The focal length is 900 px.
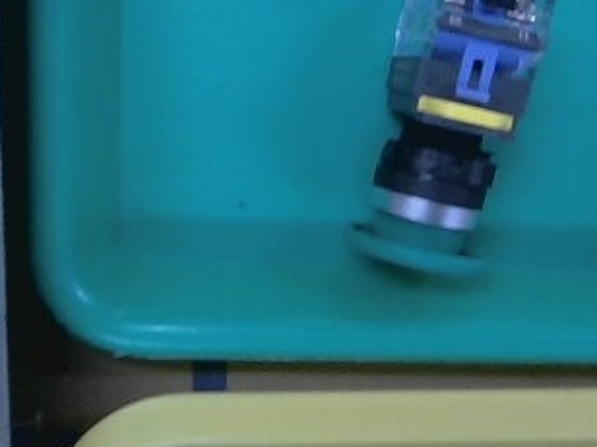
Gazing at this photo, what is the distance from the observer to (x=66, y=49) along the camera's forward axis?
0.735ft

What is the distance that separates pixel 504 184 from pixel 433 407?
0.07m

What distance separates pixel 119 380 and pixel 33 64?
0.09m

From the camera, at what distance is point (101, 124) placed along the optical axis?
0.24m

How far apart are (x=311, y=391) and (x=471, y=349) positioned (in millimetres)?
47

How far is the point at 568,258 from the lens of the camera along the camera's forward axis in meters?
0.27

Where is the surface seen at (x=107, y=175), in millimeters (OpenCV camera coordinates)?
(-52, -13, 244)

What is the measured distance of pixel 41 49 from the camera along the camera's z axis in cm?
22.1

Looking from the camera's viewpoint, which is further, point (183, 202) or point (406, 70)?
point (183, 202)

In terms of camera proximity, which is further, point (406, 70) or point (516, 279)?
point (516, 279)

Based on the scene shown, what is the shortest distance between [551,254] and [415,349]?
5.3cm

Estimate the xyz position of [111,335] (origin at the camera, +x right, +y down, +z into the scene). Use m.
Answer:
(-0.048, 0.029, 0.233)

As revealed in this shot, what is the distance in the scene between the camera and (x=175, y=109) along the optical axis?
0.811 feet

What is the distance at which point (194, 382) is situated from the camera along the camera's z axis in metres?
0.26

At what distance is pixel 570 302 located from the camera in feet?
0.83

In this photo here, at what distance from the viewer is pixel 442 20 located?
0.710ft

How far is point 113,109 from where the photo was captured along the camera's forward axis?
243 mm

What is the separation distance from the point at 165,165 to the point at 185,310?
41mm

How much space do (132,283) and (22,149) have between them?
46 millimetres

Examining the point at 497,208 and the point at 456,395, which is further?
the point at 497,208

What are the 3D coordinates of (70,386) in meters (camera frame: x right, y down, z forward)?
(-0.065, 0.047, 0.259)
